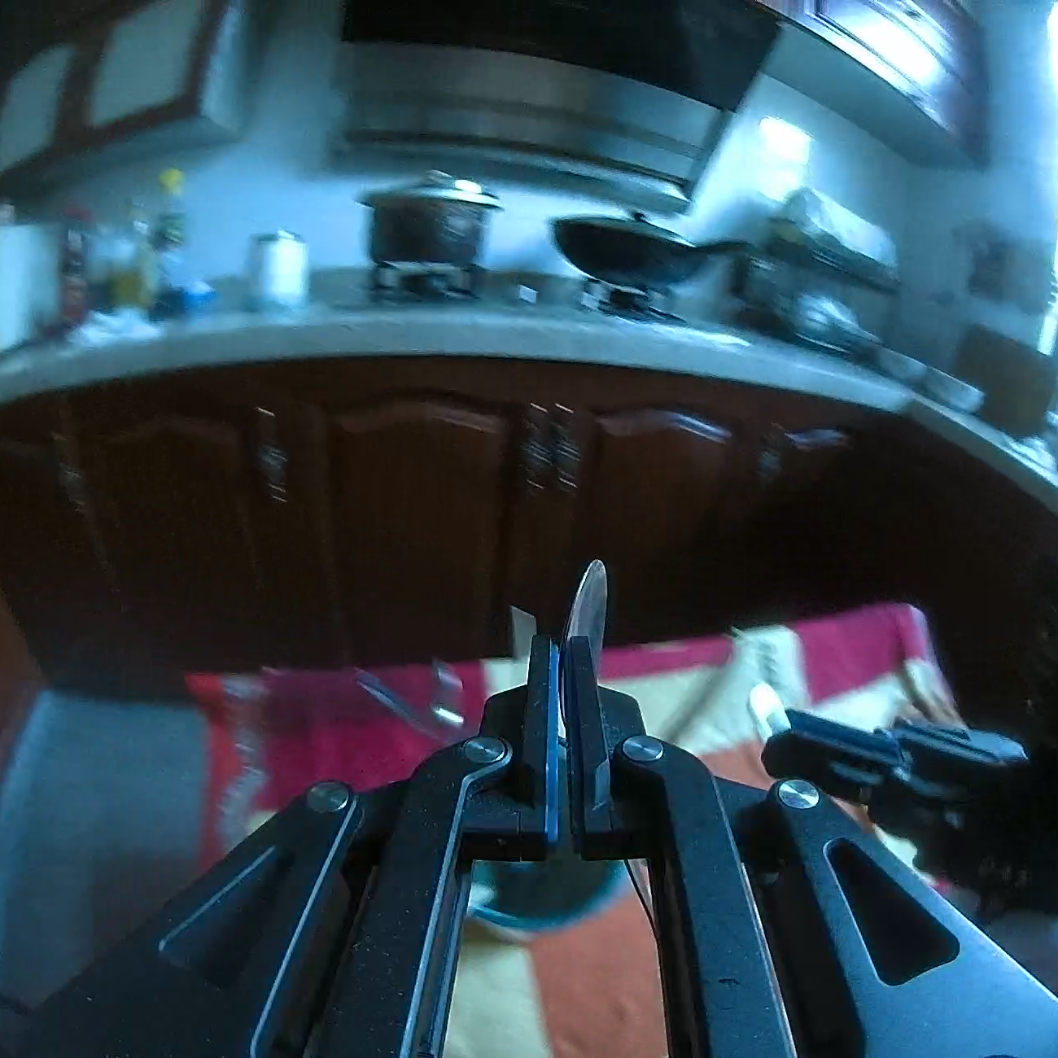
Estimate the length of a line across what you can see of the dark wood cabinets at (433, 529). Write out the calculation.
True span ≈ 26.9 cm
Opposite edges: (335, 531), (501, 528)
Apparent span = √((501 - 335)² + (531 - 528)²) = 166 px
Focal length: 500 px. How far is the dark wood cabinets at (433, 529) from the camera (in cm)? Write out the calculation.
Distance = focal length · true span / apparent span = 500 · 26.9 / 166 = 81.0 cm
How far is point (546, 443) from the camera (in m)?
0.75
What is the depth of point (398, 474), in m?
0.72
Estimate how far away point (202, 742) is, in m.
0.81
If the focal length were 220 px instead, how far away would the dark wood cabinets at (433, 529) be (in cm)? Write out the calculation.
Distance = focal length · true span / apparent span = 220 · 26.9 / 166 = 35.7 cm
